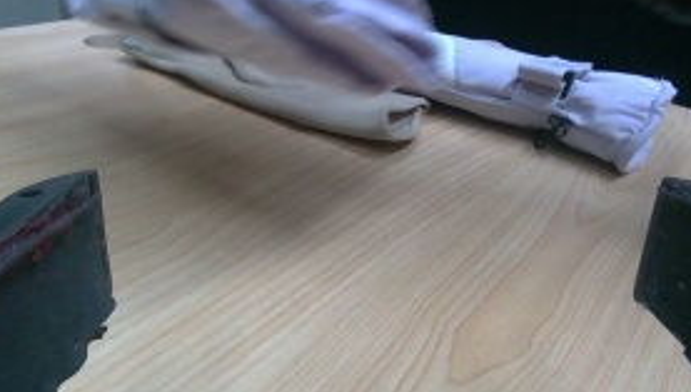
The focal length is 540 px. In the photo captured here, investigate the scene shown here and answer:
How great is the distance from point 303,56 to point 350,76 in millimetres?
17

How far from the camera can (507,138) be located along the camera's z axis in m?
0.34

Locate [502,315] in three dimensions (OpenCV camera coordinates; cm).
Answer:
(5.6, 4.3, 20.0)

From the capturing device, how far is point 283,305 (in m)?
0.19

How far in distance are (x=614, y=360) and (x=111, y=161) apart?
237mm

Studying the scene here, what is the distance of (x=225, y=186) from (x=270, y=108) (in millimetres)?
92

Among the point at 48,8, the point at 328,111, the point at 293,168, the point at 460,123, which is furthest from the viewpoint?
the point at 48,8

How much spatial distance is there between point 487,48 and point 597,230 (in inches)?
5.89

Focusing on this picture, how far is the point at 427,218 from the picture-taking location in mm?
252

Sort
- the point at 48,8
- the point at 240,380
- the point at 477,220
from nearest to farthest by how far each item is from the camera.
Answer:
the point at 240,380 < the point at 477,220 < the point at 48,8

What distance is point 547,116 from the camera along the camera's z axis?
0.32 meters

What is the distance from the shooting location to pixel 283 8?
157mm

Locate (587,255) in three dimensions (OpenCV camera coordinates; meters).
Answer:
(0.104, 0.026, 0.239)

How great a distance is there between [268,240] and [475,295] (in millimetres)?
85

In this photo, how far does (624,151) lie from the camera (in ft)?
0.99

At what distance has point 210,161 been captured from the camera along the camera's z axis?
0.918ft

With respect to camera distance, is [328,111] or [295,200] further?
[328,111]

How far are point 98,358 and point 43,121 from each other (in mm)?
192

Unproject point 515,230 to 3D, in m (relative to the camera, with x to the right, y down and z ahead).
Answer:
(0.077, 0.016, 0.250)

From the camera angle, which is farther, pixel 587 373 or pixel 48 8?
pixel 48 8

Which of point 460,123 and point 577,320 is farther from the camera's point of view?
point 460,123

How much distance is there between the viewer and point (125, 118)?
1.031ft

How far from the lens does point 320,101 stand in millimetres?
318
